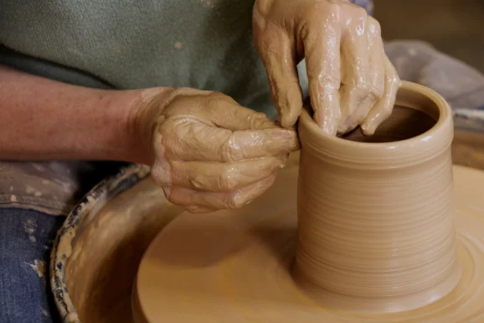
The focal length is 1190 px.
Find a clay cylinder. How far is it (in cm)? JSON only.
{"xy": [378, 210], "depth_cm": 83.4}
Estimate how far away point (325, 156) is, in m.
0.827
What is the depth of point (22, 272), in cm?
91.4
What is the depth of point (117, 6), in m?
0.985
